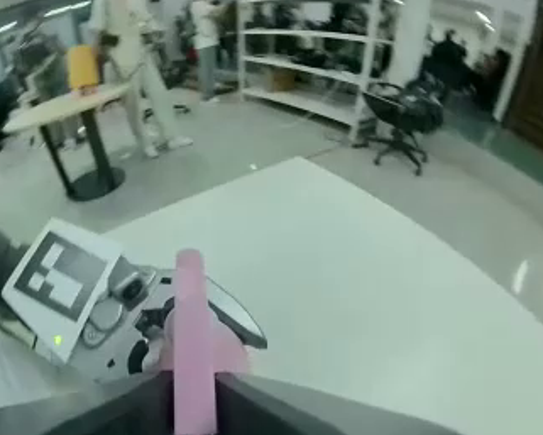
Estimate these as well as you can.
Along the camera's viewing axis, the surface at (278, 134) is 2651 mm out.
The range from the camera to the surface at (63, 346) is 110 mm.
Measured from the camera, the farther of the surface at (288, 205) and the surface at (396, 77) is the surface at (396, 77).
